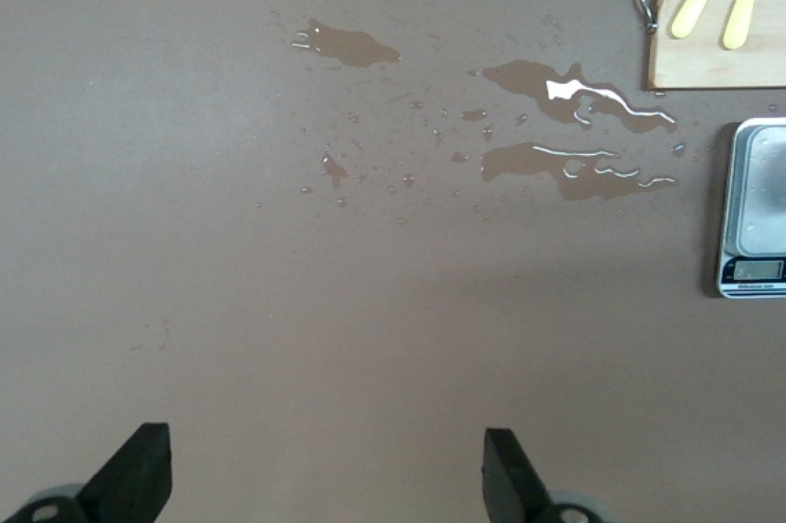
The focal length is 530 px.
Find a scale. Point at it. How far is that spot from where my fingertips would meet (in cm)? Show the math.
Where the fingertips would meet: pixel (328, 456), depth ≈ 16.4 cm
Scale: pixel (759, 236), depth ≈ 58.2 cm
Forward = object depth - fingertip depth = 58.2 - 16.4 = 41.8 cm
Right of the fingertips ≈ 44.9 cm
Down from the fingertips ≈ -8.3 cm
Total distance = sqrt(forward^2 + right^2 + down^2) = sqrt(41.8^2 + 44.9^2 + (-8.3)^2) = 61.9 cm
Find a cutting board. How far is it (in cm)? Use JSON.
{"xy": [694, 61], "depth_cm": 56.4}
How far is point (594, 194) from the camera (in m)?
0.608
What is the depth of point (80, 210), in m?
0.609
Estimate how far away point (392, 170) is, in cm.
60.2
